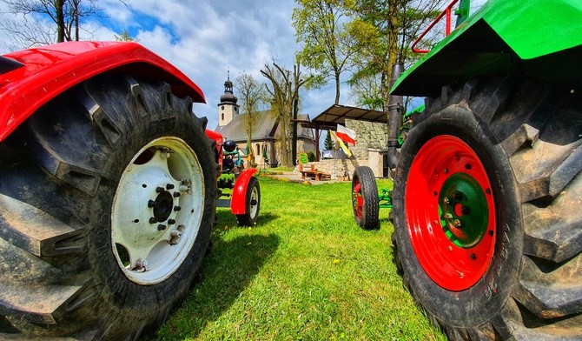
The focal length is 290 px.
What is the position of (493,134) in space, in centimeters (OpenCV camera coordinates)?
(81, -14, 116)

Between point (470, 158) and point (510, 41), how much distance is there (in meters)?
0.80

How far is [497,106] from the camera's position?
1.16 metres

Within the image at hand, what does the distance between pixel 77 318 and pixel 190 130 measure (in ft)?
3.69

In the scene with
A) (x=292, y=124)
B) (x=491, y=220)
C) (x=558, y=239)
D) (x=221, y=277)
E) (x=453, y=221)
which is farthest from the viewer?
(x=292, y=124)

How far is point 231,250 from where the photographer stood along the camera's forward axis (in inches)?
114

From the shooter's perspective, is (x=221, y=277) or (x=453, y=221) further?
(x=221, y=277)

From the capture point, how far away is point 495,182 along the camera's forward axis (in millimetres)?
1193

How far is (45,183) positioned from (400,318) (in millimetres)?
1808

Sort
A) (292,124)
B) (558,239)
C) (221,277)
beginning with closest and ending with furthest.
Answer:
1. (558,239)
2. (221,277)
3. (292,124)

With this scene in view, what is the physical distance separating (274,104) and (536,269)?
30.0 metres

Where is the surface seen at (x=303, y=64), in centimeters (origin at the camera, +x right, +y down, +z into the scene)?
(104, -874, 2414)

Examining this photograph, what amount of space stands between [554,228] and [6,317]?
1775mm

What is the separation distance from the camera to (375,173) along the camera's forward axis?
54.3 ft

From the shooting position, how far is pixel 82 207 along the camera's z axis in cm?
106

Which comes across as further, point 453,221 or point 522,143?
point 453,221

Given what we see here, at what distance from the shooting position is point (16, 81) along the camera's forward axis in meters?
1.00

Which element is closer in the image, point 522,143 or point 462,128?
point 522,143

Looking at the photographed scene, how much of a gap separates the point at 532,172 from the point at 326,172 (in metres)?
16.1

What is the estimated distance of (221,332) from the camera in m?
1.58

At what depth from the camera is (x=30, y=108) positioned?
941 millimetres

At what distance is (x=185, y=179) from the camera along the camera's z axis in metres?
2.01

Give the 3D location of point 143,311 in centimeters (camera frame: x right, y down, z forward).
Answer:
(-69, 67, 137)
